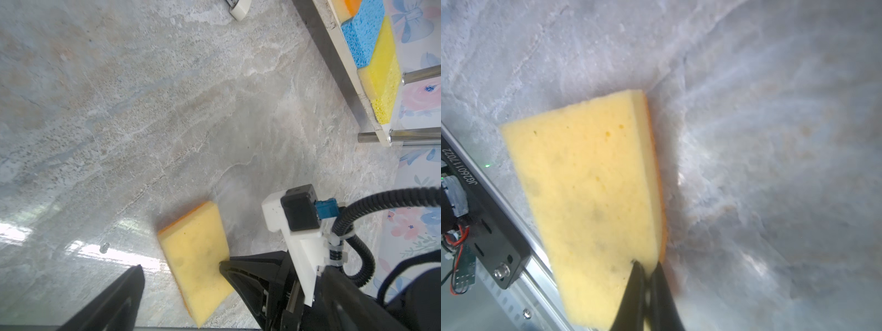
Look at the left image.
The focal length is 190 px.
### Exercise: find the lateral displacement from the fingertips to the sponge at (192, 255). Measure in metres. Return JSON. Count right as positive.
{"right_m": -0.040}

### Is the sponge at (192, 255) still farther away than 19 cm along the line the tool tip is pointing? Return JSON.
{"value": false}

